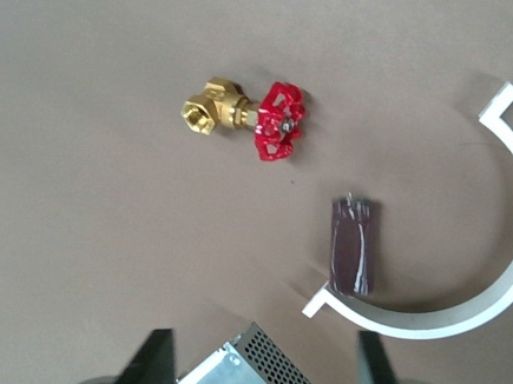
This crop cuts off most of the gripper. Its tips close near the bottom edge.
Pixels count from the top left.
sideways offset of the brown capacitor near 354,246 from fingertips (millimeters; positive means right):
+51
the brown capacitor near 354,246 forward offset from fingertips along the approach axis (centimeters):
14.1
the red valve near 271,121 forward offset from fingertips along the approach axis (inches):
4.7
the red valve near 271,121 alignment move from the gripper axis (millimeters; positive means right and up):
[-2, +95]
